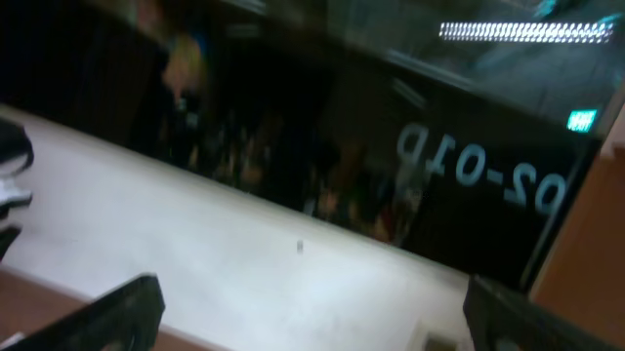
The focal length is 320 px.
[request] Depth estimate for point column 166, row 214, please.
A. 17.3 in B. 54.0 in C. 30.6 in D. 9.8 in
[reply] C.
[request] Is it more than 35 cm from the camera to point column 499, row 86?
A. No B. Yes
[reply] B.
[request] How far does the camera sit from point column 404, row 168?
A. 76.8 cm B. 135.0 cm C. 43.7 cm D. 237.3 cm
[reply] A.
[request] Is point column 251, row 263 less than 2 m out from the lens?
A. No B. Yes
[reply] B.
